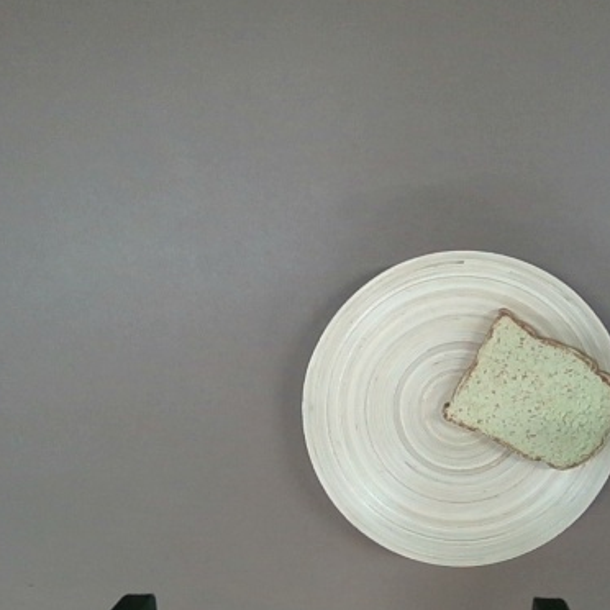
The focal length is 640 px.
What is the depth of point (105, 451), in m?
0.648
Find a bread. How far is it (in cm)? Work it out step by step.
Pixel: (537, 396)
Endpoints: (473, 362), (607, 438)
Size in pixels = sqrt((607 - 473)^2 + (438 - 362)^2) = 154 px
True size: about 14.2 cm
Distance = focal length * true size / size in pixels = 640 * 14.2 / 154 = 59.0 cm
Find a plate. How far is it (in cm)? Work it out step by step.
Pixel: (435, 491)
Endpoints: (350, 521), (577, 295)
Size in pixels = sqrt((577 - 350)^2 + (521 - 295)^2) = 320 px
True size: about 30.4 cm
Distance = focal length * true size / size in pixels = 640 * 30.4 / 320 = 60.8 cm
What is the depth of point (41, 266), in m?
0.616
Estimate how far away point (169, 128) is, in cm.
59.3
